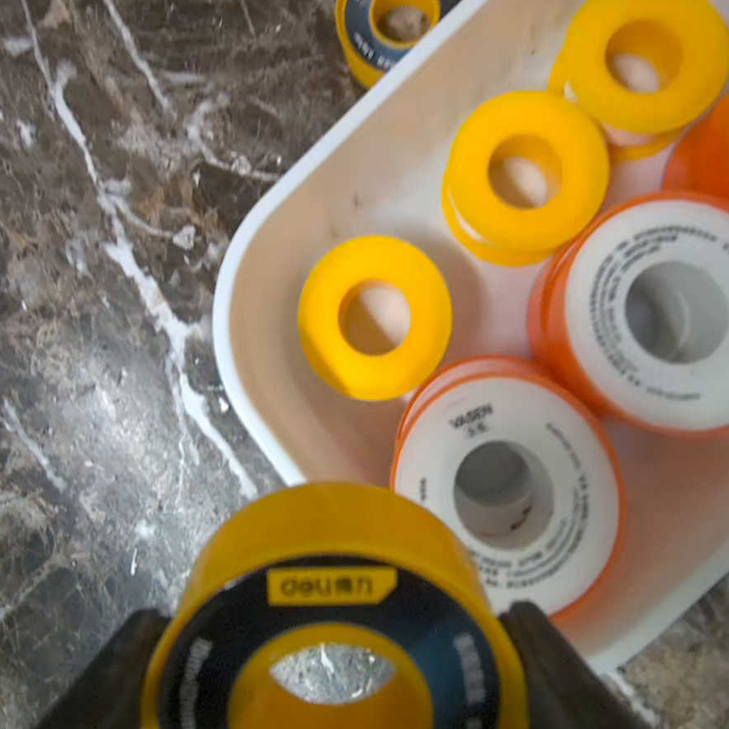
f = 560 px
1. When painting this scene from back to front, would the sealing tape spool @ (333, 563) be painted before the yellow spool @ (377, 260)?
no
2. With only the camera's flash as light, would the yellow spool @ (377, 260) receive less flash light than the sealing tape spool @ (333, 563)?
yes
